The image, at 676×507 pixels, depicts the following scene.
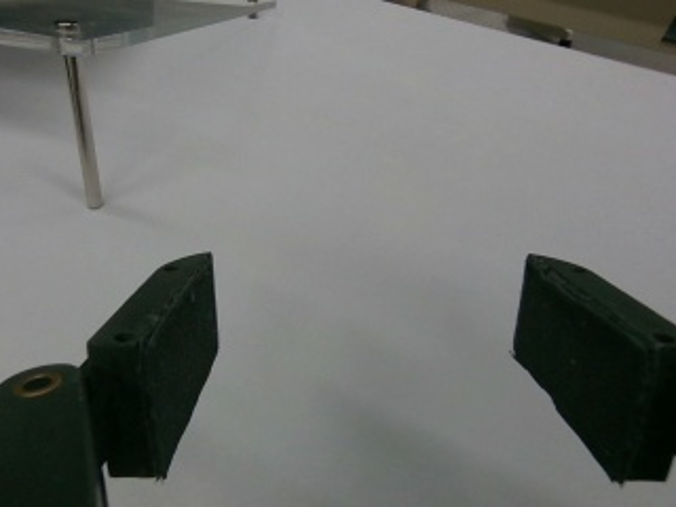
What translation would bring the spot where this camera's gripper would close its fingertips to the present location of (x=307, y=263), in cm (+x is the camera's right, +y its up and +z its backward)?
(-1.8, 0.5, -6.6)

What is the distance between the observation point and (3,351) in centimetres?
14.0

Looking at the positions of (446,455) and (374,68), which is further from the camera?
(374,68)

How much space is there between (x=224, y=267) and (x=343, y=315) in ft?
0.16

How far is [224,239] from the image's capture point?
183 mm

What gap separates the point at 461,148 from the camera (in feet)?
0.80

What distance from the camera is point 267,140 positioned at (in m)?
0.23

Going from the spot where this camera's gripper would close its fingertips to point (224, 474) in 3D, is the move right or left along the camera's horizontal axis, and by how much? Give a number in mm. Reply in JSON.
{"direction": "left", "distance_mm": 37}

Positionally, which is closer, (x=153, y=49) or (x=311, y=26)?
(x=153, y=49)

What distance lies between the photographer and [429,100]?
27.8 cm

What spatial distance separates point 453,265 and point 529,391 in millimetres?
56

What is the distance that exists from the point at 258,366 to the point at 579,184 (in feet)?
0.60

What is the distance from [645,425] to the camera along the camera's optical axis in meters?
0.07

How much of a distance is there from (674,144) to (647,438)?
0.863 feet

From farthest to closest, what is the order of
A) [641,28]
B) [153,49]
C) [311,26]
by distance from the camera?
[641,28] → [311,26] → [153,49]

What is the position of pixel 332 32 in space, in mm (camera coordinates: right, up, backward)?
(-4, 161, -334)

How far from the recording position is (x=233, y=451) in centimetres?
12.7

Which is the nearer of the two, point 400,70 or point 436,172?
point 436,172

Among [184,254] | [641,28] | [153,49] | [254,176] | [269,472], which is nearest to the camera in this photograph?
[269,472]

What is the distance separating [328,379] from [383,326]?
0.094ft

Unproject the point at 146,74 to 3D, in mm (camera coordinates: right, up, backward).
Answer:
(-114, 107, -270)

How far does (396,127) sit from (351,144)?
0.03 meters

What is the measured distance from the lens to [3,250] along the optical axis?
168 millimetres

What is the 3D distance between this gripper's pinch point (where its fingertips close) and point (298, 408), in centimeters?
4.9

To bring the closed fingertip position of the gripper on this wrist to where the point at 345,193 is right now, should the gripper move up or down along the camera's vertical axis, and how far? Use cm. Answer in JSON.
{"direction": "up", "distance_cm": 3.6}

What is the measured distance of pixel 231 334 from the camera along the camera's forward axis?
0.15 metres

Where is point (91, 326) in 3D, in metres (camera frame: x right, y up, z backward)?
(-0.082, -0.024, -0.150)
